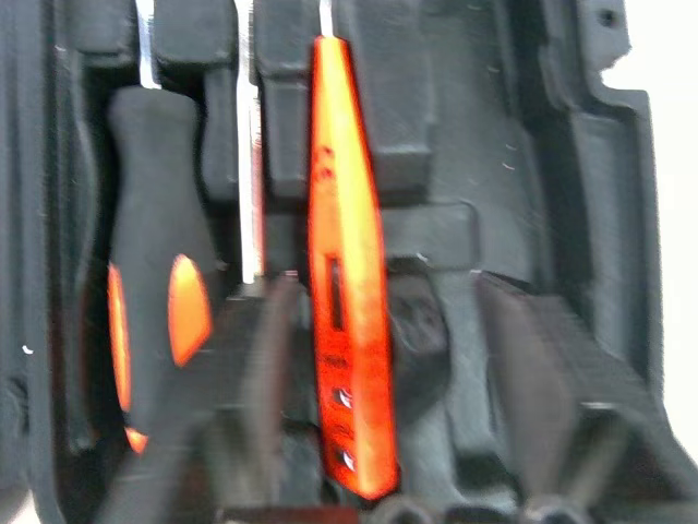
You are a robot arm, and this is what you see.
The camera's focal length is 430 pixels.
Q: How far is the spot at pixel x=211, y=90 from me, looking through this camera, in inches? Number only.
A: 4.0
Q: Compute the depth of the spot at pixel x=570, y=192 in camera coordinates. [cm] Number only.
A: 11.5
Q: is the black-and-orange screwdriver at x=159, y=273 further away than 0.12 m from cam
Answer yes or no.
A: no
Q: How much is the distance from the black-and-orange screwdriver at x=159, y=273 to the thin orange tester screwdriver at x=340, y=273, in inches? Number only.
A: 1.5
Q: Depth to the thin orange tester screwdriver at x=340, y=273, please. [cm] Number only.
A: 9.9
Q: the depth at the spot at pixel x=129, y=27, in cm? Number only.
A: 9.9
